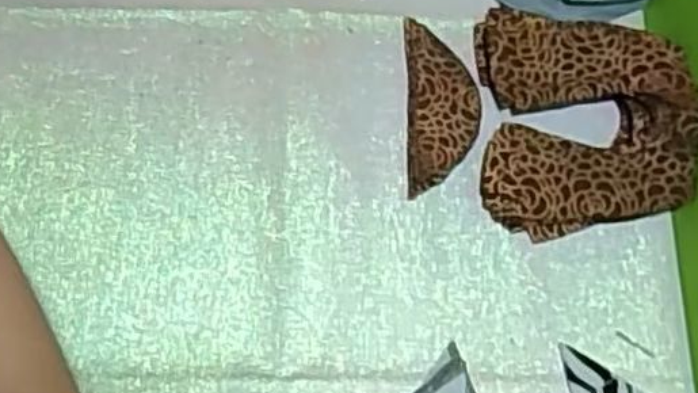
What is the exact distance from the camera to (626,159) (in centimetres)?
61.3

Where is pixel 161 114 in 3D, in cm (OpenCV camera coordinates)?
(-13.2, -5.7, 57.4)

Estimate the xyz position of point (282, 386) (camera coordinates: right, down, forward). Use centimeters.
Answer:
(-4.5, 12.4, 56.0)

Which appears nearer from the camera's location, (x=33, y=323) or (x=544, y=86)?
(x=33, y=323)

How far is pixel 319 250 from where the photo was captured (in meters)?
0.584

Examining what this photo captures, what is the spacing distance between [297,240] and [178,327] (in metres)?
0.100

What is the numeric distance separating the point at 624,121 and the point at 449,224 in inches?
6.17

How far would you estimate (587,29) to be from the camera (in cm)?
63.3

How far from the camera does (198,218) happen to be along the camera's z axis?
0.566 meters

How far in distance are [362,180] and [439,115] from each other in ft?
0.234

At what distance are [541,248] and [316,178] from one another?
0.163m

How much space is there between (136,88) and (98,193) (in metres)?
0.080

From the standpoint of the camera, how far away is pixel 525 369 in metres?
0.598

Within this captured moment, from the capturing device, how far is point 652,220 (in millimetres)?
640

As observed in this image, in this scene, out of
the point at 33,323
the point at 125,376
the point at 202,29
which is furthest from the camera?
the point at 202,29

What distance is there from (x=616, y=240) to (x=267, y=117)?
25.7 cm

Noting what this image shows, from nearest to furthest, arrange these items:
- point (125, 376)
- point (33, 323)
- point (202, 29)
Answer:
point (33, 323) → point (125, 376) → point (202, 29)

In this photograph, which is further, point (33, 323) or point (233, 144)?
point (233, 144)

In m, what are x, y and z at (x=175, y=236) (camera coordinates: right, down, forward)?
(-0.118, 0.028, 0.560)

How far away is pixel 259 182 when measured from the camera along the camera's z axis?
58.2cm

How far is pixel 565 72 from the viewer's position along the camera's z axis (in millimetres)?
625

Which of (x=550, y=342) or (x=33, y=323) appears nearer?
(x=33, y=323)

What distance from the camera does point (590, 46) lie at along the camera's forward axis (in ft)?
2.060
